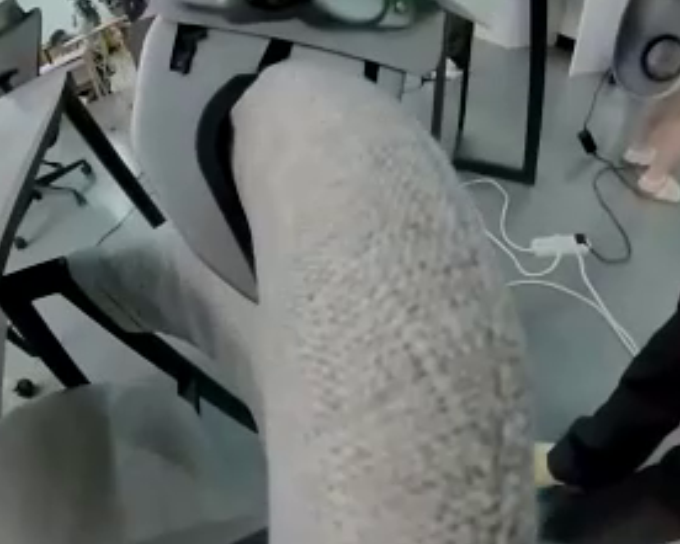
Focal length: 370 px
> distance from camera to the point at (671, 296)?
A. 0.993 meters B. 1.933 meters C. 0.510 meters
A
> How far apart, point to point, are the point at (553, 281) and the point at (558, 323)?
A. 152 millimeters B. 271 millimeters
A
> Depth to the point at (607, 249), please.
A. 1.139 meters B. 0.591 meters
A
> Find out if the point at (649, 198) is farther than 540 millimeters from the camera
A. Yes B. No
A
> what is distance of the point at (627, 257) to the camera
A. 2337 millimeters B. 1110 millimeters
B
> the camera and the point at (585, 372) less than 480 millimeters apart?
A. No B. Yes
A
